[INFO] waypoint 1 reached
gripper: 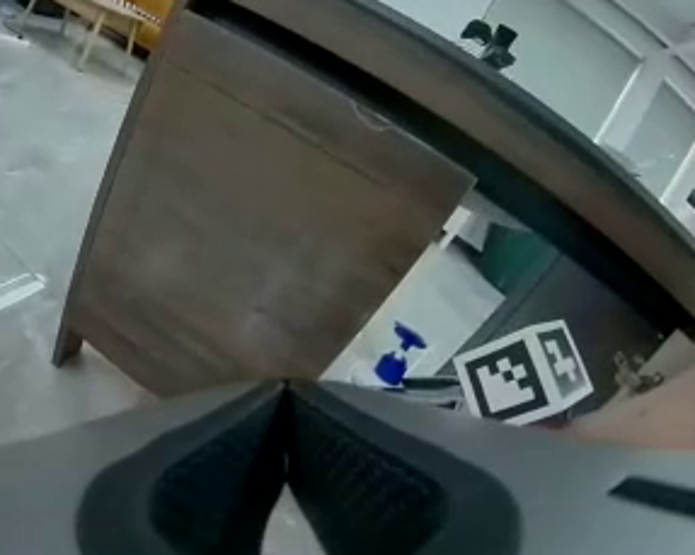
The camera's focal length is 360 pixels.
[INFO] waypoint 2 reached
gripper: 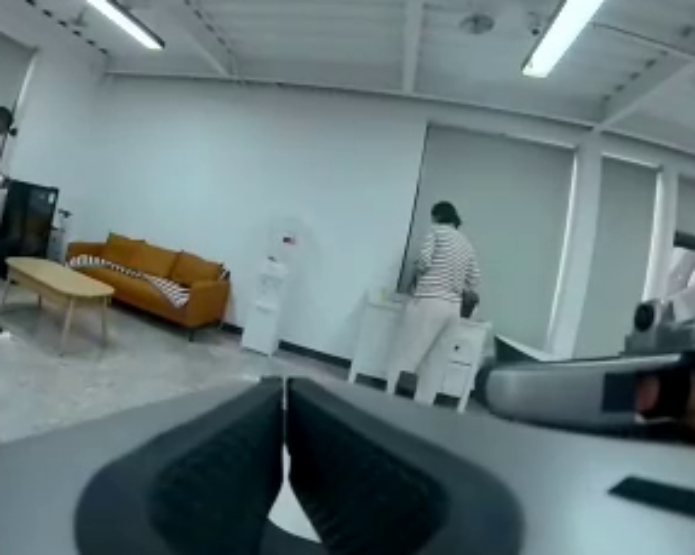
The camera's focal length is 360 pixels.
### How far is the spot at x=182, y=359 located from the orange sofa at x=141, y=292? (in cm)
Straight line: 89.7 centimeters.

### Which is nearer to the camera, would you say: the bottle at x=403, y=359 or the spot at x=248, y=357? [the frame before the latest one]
The closer one is the bottle at x=403, y=359.

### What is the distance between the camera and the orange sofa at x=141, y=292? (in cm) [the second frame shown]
It's 310.2 centimeters away.

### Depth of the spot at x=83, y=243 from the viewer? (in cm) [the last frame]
332.7 centimeters.

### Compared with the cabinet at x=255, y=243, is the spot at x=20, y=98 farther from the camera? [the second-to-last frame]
yes

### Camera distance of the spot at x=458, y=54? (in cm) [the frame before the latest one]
It's about 30.4 centimeters away.

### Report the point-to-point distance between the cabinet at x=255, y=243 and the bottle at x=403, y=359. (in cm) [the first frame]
20.7 centimeters

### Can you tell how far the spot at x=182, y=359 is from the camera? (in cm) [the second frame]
270.4 centimeters or so.

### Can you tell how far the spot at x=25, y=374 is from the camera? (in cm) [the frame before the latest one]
51.3 centimeters, roughly.

